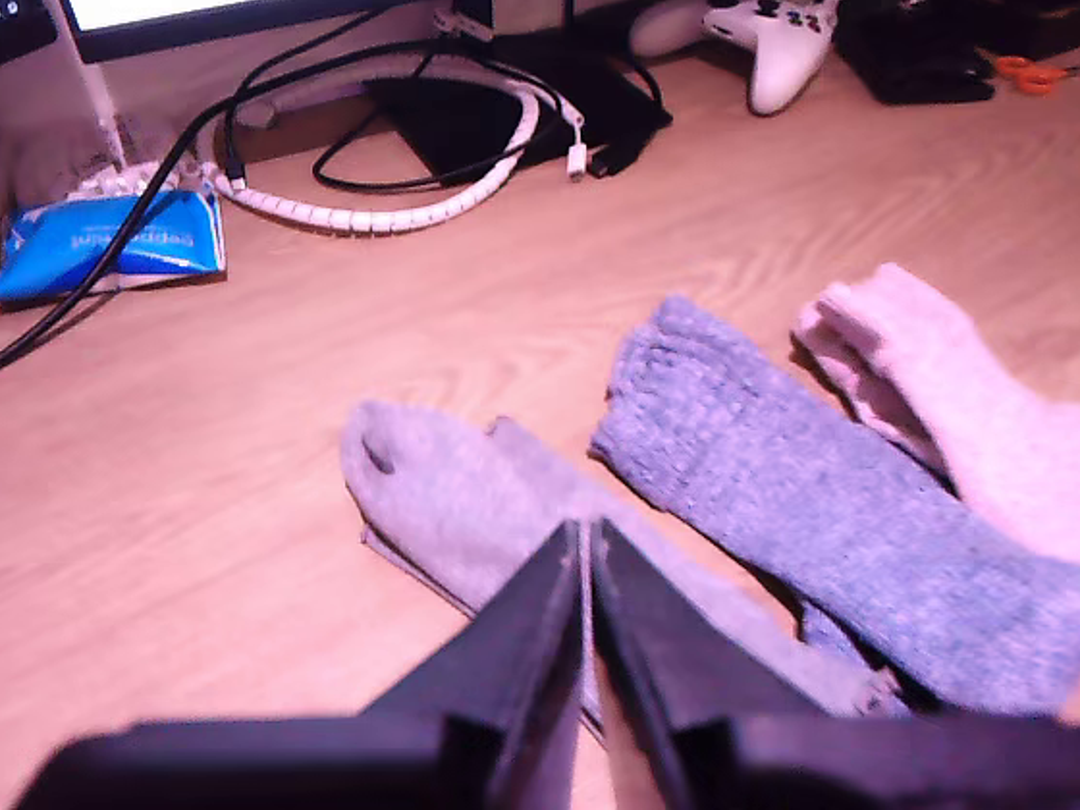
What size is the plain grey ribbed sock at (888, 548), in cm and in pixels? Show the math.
Physical size ≈ 21.5 cm
Edges: (615, 365), (1078, 675)
Size in the image = sqrt((1078 - 615)^2 + (675 - 365)^2) = 557 px
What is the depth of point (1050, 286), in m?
0.496
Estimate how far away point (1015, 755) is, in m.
0.054
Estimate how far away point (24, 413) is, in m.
0.419
